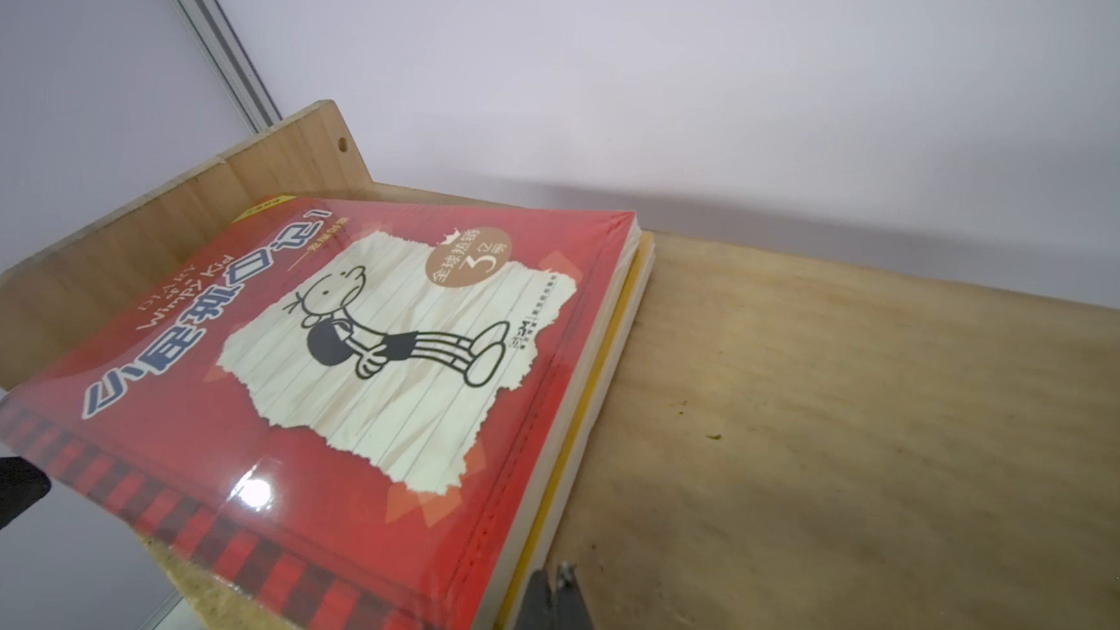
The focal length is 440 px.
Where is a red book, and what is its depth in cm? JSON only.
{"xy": [315, 417], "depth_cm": 12.7}
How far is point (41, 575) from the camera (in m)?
0.512
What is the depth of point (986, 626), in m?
0.090
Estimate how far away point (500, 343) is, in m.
0.132
